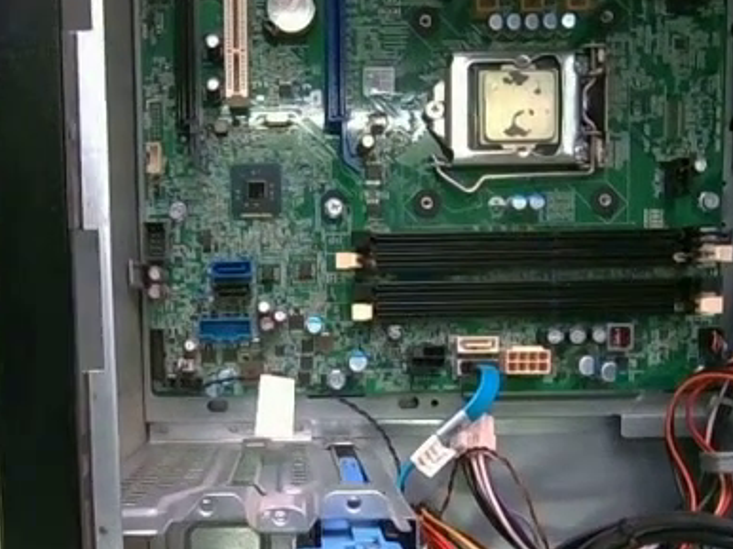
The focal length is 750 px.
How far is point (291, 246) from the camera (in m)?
0.327
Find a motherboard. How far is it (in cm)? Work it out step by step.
Pixel: (437, 135)
Endpoints: (143, 156), (722, 156)
Apparent size = 722 - 143 = 579 px
Actual size ≈ 24.9 cm
Depth = focal length * actual size / apparent size = 750 * 24.9 / 579 = 32.3 cm
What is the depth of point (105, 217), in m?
0.177
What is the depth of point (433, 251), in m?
0.321
